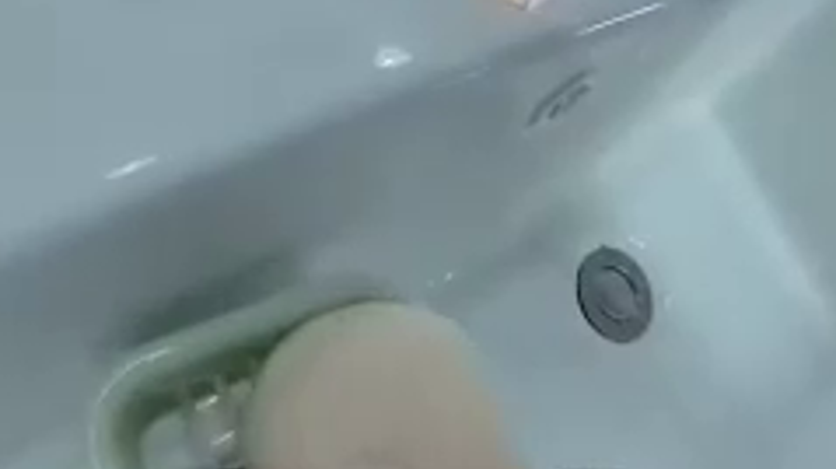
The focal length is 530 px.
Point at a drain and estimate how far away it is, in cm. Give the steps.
Pixel: (613, 292)
Edges: (615, 250), (615, 341)
Size in the image = 341 - 250 = 91 px
True size ~ 5.8 cm
Depth = focal length * true size / size in the image = 530 * 5.8 / 91 = 33.8 cm
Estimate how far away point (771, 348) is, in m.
0.338
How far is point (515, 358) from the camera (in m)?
0.285
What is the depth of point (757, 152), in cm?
36.4
